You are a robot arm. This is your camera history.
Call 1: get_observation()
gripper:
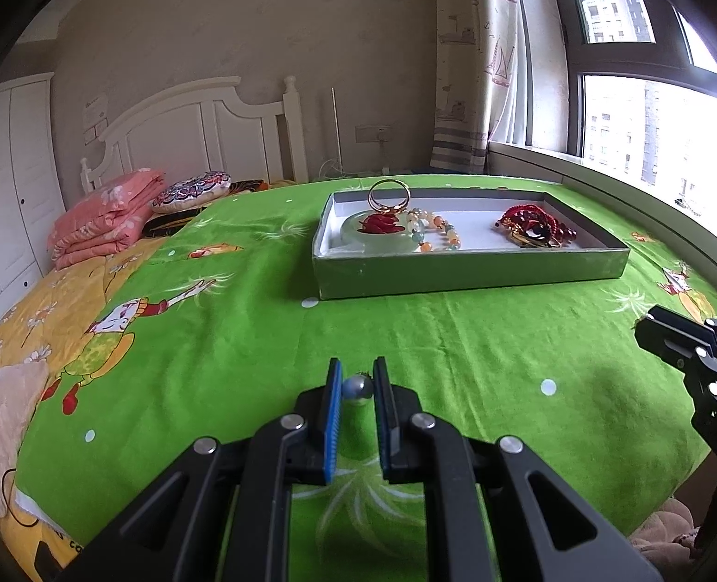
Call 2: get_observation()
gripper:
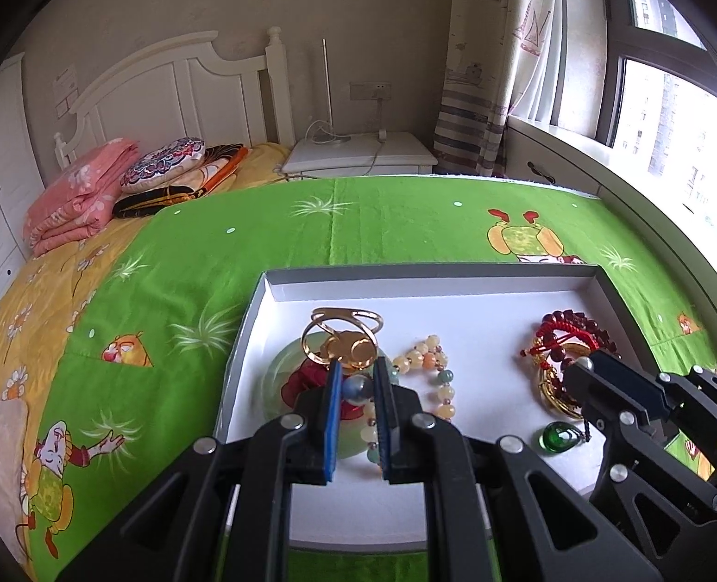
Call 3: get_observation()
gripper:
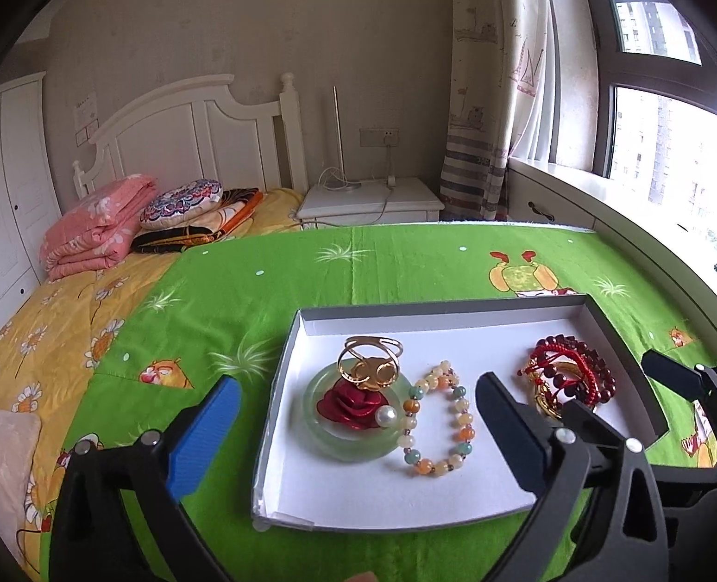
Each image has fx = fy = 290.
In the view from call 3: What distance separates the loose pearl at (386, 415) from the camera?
The depth is 16.2 cm.
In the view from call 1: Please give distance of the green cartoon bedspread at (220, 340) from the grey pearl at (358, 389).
I get 10.9 cm.
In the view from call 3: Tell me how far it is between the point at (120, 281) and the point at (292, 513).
~100.3 cm
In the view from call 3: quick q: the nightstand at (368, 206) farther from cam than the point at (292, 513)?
yes
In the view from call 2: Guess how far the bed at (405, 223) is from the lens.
29.6 cm, roughly.
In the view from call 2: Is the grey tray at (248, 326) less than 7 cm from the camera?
no
